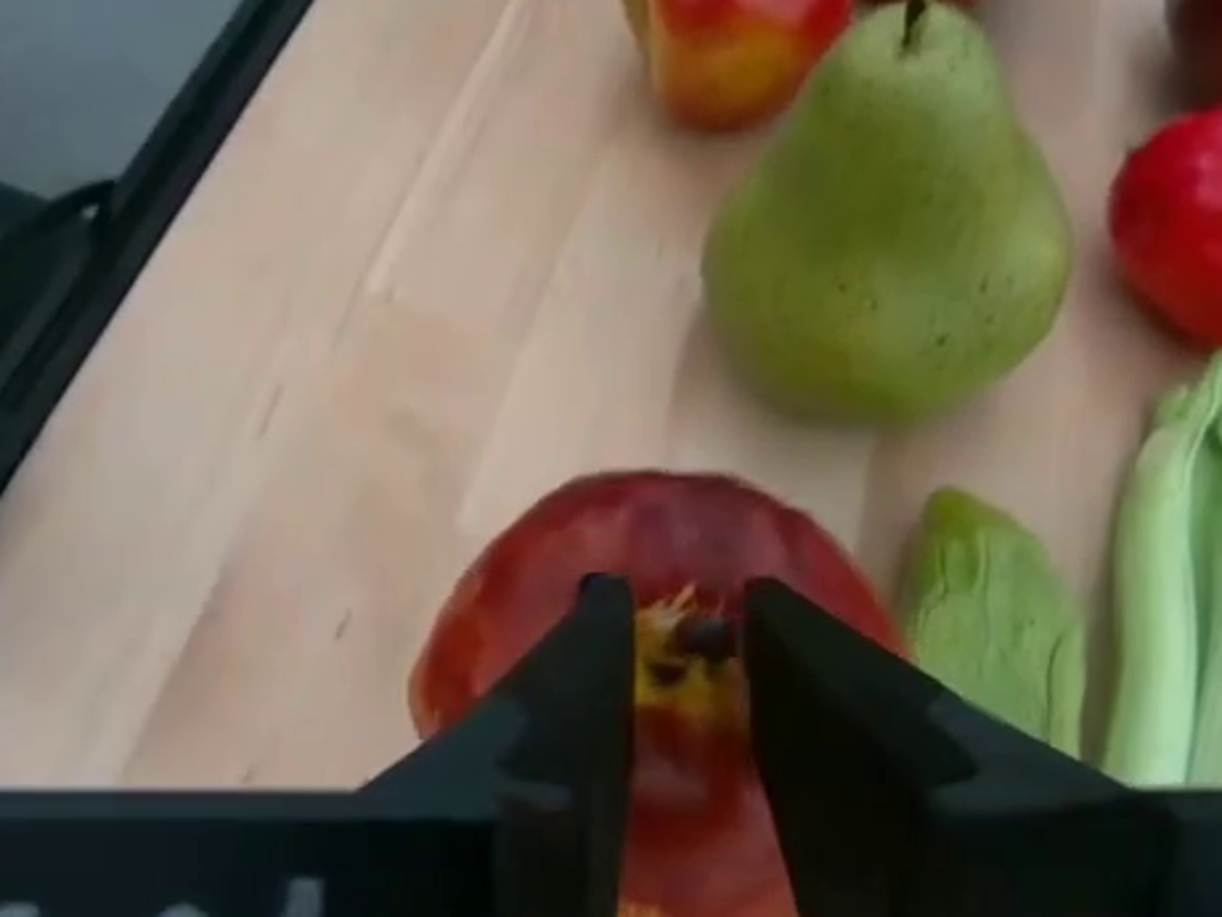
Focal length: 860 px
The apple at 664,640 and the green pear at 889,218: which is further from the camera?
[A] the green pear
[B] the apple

[A] the green pear

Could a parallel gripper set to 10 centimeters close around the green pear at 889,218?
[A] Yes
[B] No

[A] Yes

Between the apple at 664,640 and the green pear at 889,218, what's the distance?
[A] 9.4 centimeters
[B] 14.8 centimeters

[A] 9.4 centimeters

